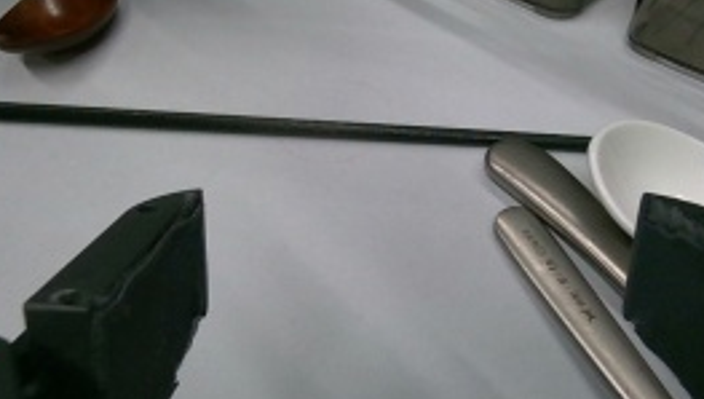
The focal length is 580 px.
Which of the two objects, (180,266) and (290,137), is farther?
(290,137)

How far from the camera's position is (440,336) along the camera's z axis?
0.458ft

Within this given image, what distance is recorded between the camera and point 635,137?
151 millimetres

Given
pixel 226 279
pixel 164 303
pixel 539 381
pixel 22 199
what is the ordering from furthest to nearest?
pixel 22 199 > pixel 226 279 > pixel 539 381 > pixel 164 303

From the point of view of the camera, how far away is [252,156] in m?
0.183

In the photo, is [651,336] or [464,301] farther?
[464,301]

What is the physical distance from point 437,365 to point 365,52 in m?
0.121

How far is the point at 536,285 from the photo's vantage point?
0.471 feet

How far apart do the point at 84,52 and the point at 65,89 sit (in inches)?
0.87

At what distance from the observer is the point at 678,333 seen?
0.262ft

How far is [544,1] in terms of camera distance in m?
0.213

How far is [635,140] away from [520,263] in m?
0.045

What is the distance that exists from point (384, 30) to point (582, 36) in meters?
0.072

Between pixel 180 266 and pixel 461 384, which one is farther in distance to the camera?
pixel 461 384

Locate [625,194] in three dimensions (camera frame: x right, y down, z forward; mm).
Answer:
(67, -1, 142)

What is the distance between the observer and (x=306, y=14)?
230 millimetres

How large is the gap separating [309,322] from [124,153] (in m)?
0.089

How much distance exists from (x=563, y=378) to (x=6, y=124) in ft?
0.638

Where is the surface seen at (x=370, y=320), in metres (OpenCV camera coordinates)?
(0.005, 0.029, 0.144)

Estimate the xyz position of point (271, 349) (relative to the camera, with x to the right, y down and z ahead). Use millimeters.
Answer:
(-19, 36, 141)

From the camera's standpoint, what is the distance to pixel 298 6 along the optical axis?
0.234m

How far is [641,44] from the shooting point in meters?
0.197

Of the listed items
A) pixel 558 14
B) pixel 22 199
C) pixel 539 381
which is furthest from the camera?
pixel 558 14
